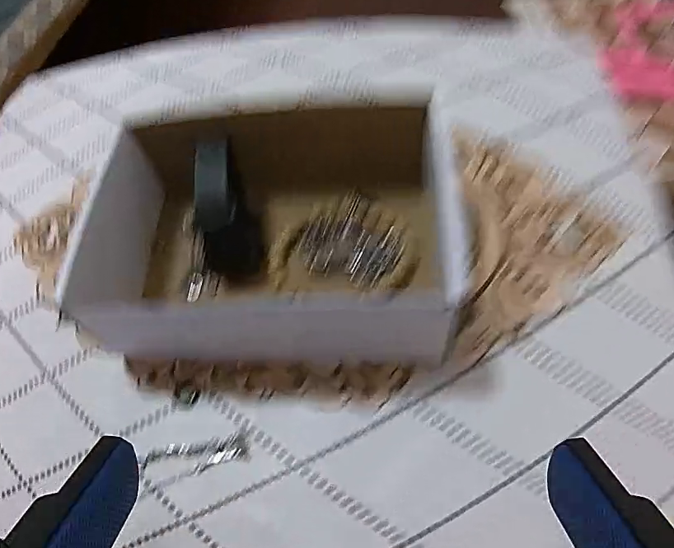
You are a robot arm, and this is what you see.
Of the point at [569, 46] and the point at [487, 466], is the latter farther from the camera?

Nope.

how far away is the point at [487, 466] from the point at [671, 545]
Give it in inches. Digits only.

6.6

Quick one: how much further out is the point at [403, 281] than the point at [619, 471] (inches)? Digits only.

2.4

